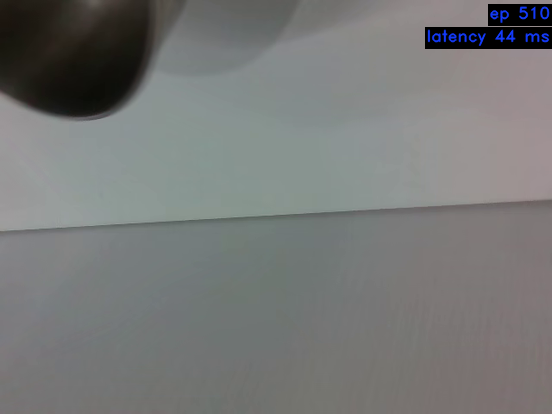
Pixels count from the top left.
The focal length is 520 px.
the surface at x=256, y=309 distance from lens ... 38 cm
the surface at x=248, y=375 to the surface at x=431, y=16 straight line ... 24 cm
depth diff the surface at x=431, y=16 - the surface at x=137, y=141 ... -15 cm
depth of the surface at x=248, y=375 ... 34 cm
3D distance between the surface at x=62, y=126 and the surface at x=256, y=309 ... 23 cm
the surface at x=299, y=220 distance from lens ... 44 cm
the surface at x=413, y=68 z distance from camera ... 30 cm
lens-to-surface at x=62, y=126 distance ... 44 cm
